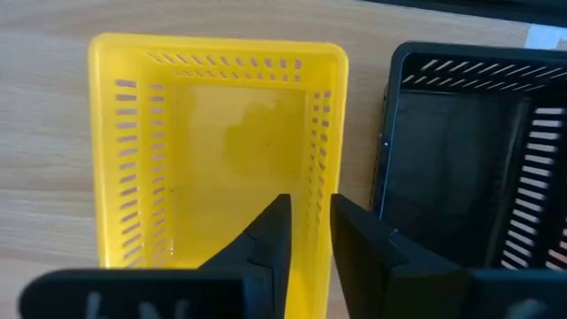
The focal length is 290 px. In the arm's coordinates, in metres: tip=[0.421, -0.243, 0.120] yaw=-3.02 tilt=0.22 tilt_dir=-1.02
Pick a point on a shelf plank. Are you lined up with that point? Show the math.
Shelf plank: at (44, 134)
Spot straight below the gripper: (311, 179)
Offset right in the image ≈ -0.188 m
Offset up in the image ≈ 0.022 m
Image right, in the arm's axes = (cos(yaw), sin(yaw)) = (cos(-3.02), sin(-3.02)) = (-0.993, -0.121)
Image up, in the arm's axes = (-sin(yaw), cos(yaw)) = (0.121, -0.993)
Move = offset right * image right + offset up * image up = -0.188 * (-0.993, -0.121) + 0.022 * (0.121, -0.993) = (0.189, 0.001) m
New position = tip + move = (0.421, -0.243) + (0.189, 0.001) = (0.610, -0.242) m
Distance to move = sqrt(0.189^2 + 0.001^2) = 0.189 m
Lined up (within 0.02 m)? 0.189 >= 0.02, so no
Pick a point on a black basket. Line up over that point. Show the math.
Black basket: at (462, 159)
Spot straight below the gripper: (311, 179)
Offset right in the image ≈ 0.098 m
Offset up in the image ≈ 0.007 m
Image right, in the arm's axes = (cos(yaw), sin(yaw)) = (cos(-3.02), sin(-3.02)) = (-0.993, -0.121)
Image up, in the arm's axes = (-sin(yaw), cos(yaw)) = (0.121, -0.993)
Move = offset right * image right + offset up * image up = 0.098 * (-0.993, -0.121) + 0.007 * (0.121, -0.993) = (-0.096, -0.019) m
New position = tip + move = (0.421, -0.243) + (-0.096, -0.019) = (0.325, -0.262) m
Distance to move = sqrt((-0.096)^2 + (-0.019)^2) = 0.098 m
Already lined up (within 0.02 m)? 0.098 >= 0.02, so no
